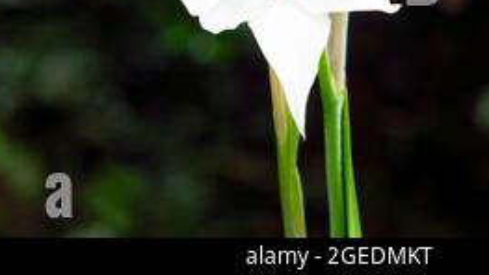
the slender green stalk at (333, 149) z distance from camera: 51 cm.
